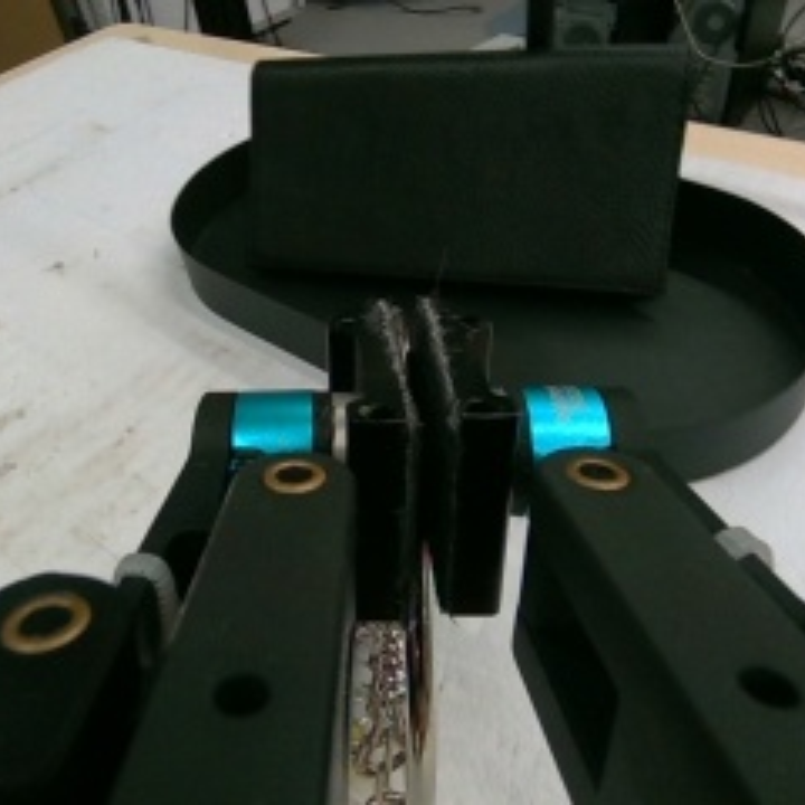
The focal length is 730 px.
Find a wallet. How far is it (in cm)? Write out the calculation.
Location: (457, 166)
Endpoints: (253, 158), (676, 171)
Apparent span = sqrt((676 - 253)**2 + (171 - 158)**2) = 423 px
Real span ~ 18.1 cm
Depth = focal length * real span / apparent span = 730 * 18.1 / 423 = 31.2 cm
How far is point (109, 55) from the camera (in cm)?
63.7
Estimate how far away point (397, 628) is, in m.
0.094
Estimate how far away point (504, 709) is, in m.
0.195
